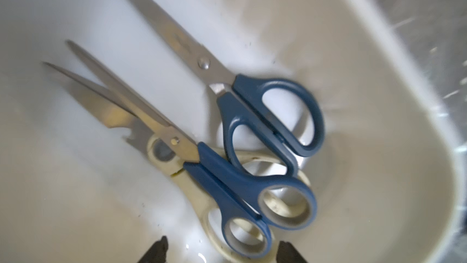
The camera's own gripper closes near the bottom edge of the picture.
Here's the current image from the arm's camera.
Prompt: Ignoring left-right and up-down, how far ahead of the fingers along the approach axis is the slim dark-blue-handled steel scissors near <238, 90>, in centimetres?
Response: 5.5 cm

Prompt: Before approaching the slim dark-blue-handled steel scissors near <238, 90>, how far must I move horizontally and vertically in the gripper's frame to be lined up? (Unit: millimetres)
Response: right by 12 mm and up by 67 mm

